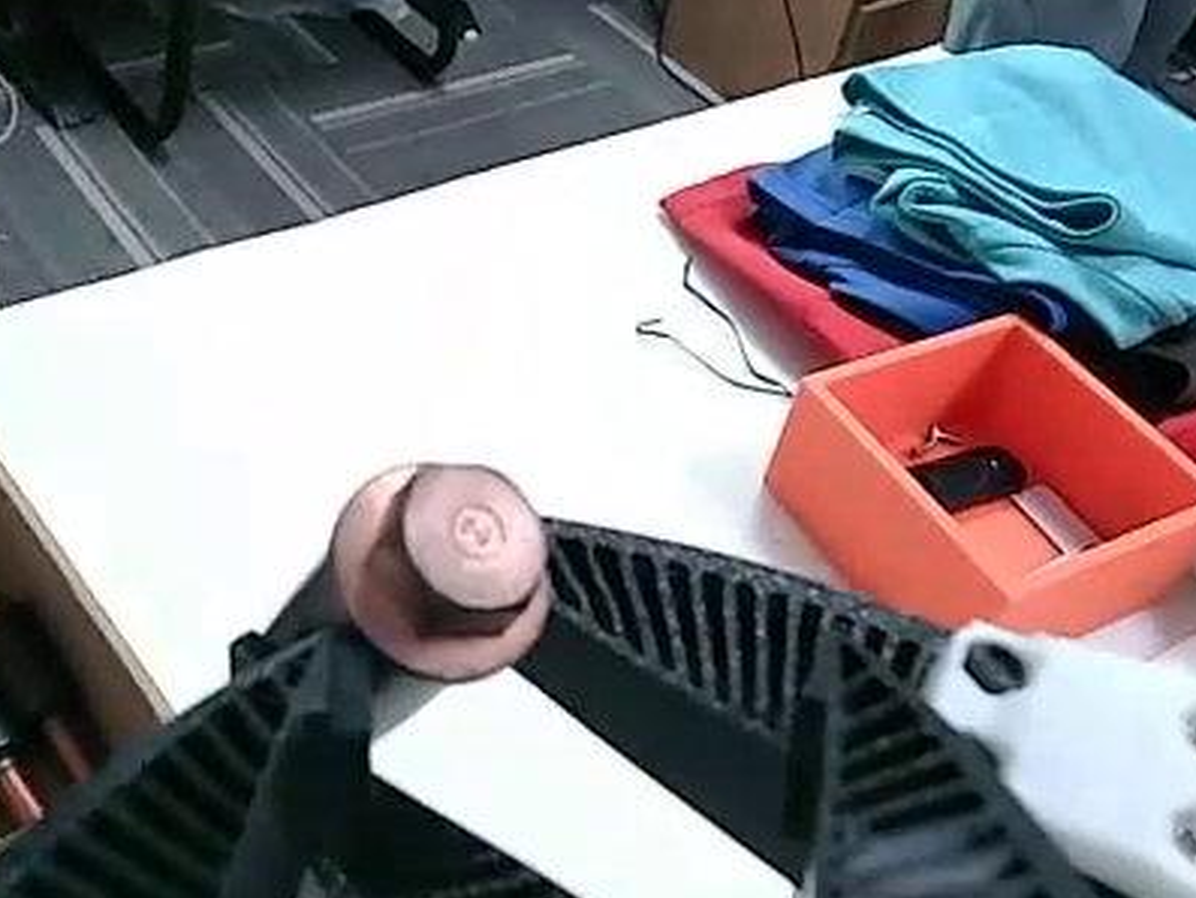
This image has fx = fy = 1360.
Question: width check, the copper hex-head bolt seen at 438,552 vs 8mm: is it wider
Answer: Yes.

